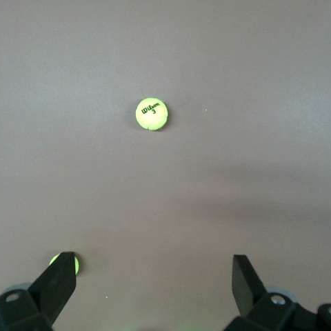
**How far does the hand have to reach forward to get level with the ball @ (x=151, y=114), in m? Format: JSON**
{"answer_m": 0.406}

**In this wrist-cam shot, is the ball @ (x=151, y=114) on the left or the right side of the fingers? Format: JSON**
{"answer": "left"}

